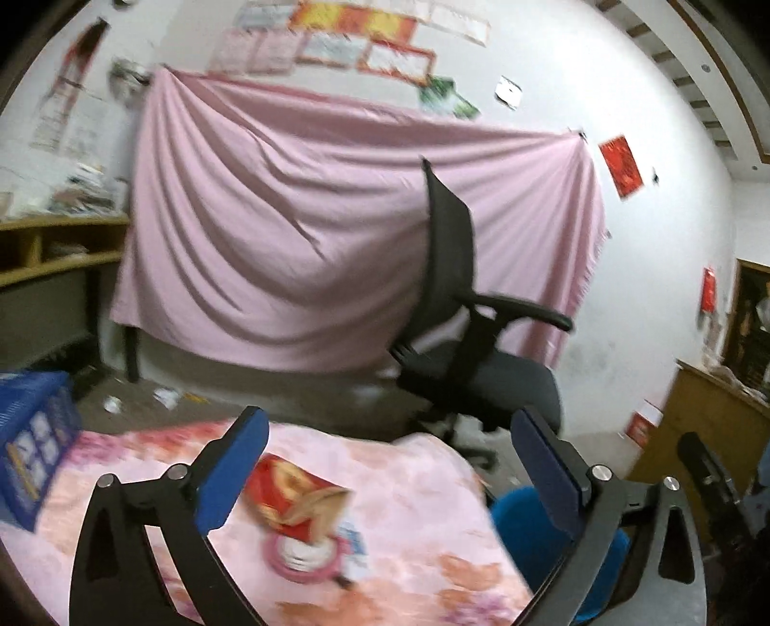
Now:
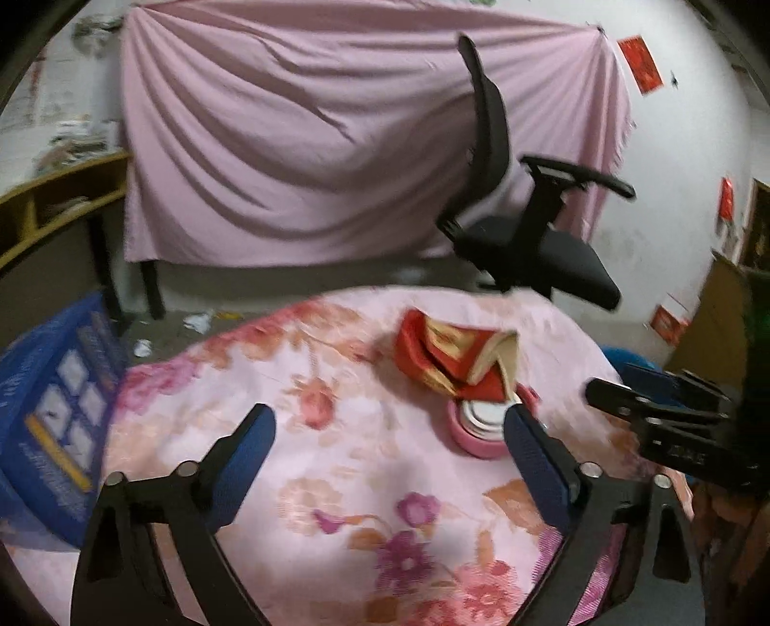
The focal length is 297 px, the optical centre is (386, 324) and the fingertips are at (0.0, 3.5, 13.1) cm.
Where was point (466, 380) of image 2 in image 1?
[285, 521]
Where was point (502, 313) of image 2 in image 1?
[372, 463]
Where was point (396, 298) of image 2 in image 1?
[280, 436]
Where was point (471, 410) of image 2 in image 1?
[288, 544]
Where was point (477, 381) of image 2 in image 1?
[294, 524]
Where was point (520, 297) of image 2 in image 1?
[405, 446]
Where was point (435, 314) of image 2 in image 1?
[303, 457]
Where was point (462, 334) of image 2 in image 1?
[309, 480]
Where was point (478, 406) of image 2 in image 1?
[293, 542]
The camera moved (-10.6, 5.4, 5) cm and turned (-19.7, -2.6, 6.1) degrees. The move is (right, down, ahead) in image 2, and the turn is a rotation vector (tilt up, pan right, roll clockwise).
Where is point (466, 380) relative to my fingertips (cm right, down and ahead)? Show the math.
Same point in image 1: (285, 521)
Lens distortion: too large to triangulate
Depth ≈ 17.8 cm
Right of the camera ≈ 5.0 cm
Down from the camera ≈ 3.5 cm
Offset = (right, down, depth) - fingertips = (5.0, 3.5, 17.8) - (0.0, 3.5, 13.1) = (5.0, 0.0, 4.7) cm
Between the fingers? no
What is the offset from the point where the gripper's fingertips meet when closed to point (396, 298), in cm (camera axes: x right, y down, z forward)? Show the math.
Same point in image 1: (280, 436)
Lens distortion: too large to triangulate
Depth ≈ 28.7 cm
Right of the camera = (x - centre x) * depth / focal length = (396 - 386) * 28.7 / 297 = 1.0 cm
Down from the camera = (y - centre y) * depth / focal length = (298 - 324) * 28.7 / 297 = -2.5 cm
Offset = (right, down, depth) - fingertips = (1.0, -2.5, 28.7) - (0.0, 3.5, 13.1) = (1.0, -6.0, 15.6) cm
Between the fingers? no
